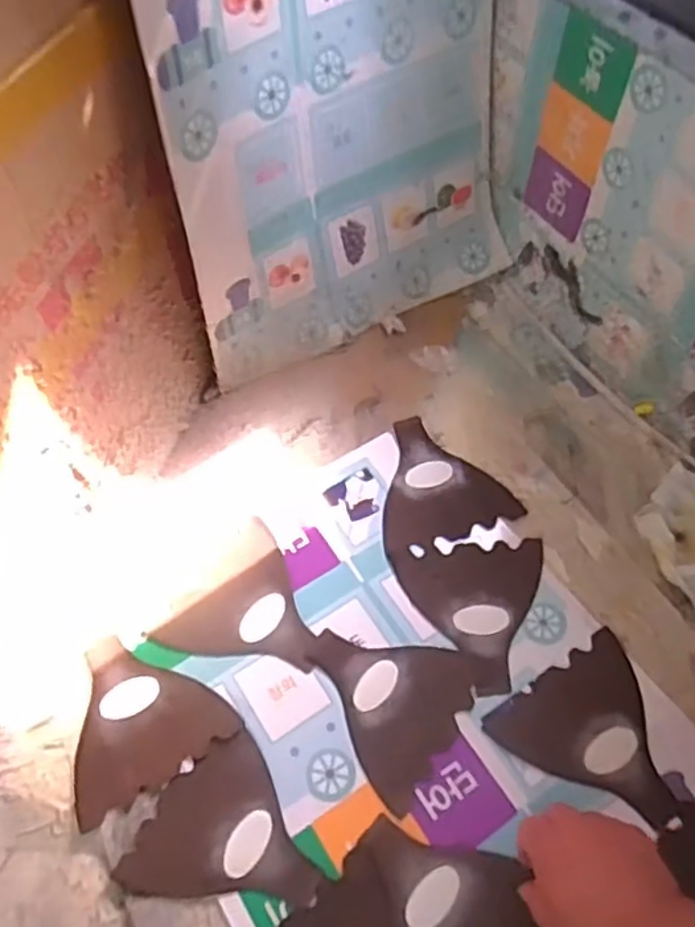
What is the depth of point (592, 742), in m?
0.598
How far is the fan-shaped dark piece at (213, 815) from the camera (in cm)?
56.6
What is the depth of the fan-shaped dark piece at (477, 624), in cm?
65.8
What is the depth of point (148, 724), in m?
0.612
